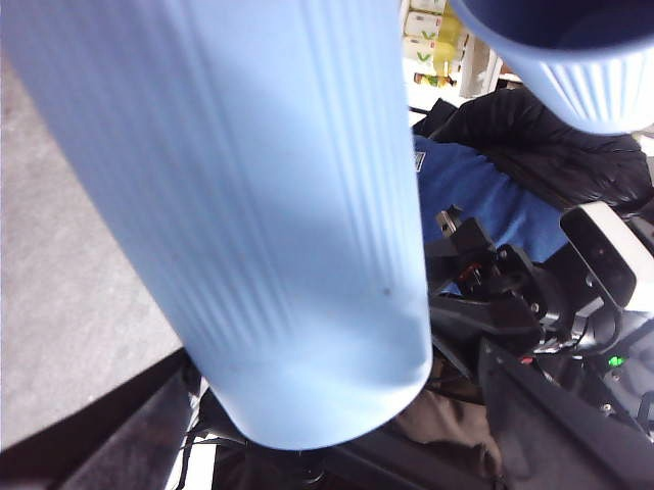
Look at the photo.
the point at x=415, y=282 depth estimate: 0.10m.
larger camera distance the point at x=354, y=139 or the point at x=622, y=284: The point at x=622, y=284.
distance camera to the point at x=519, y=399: 0.10m.
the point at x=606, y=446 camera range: 0.08m.
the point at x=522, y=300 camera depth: 0.25m.
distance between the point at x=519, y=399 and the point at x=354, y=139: 0.07m.
